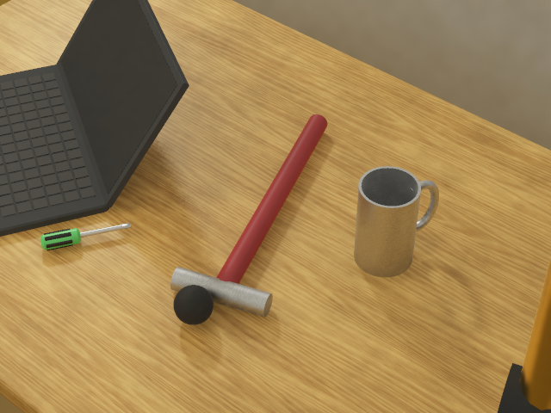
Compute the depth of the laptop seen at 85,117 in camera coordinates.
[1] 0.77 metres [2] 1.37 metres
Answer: 2
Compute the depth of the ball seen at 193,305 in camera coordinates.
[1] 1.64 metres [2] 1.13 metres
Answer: 2
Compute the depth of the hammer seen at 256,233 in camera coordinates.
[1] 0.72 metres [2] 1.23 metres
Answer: 2
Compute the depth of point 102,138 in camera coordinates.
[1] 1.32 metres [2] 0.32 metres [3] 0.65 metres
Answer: 1
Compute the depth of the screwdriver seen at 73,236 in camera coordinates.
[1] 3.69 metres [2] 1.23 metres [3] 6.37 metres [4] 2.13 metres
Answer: 2
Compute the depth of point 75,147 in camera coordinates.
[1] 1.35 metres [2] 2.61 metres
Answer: 1
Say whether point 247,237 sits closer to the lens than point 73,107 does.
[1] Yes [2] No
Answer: 1
